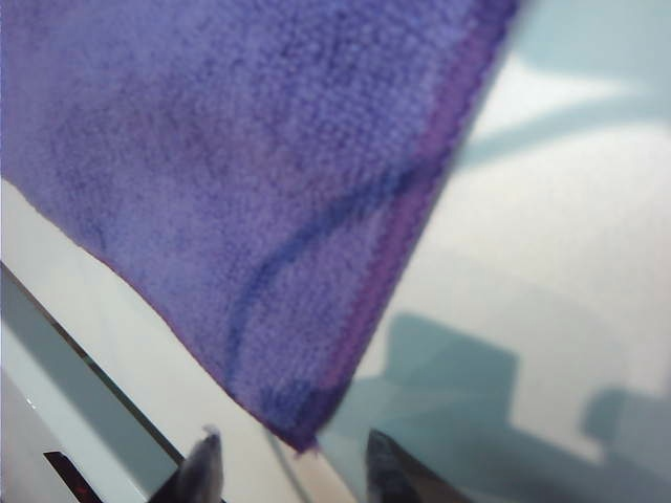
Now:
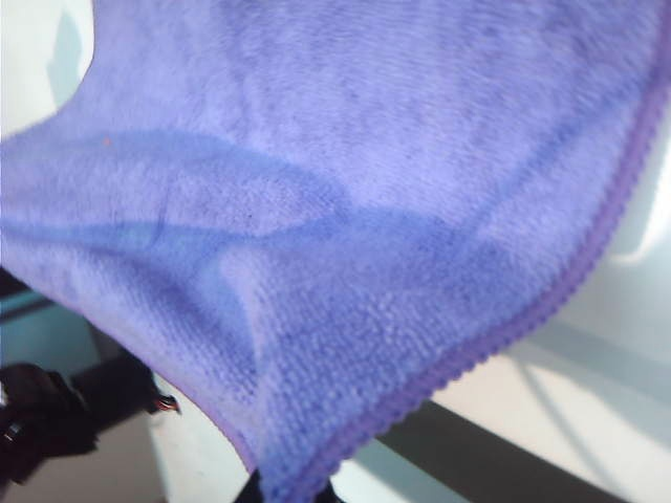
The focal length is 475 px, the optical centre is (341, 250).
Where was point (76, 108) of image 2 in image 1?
out of view
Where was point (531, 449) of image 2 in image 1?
out of view
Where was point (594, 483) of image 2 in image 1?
out of view
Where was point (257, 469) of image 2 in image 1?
on the gripper
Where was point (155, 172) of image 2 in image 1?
out of view
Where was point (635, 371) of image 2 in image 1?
out of view
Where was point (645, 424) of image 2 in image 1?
out of view
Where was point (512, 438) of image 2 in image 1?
out of view
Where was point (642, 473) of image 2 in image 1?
out of view
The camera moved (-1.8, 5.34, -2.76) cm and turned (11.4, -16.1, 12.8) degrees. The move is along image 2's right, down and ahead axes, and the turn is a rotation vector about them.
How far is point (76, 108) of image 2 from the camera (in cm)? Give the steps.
Same point in image 1: out of view, so can't triangulate
Depth by eye ~ 30.1 cm
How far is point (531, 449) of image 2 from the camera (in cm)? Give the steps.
Same point in image 1: out of view, so can't triangulate
Depth by eye ~ 15.0 cm
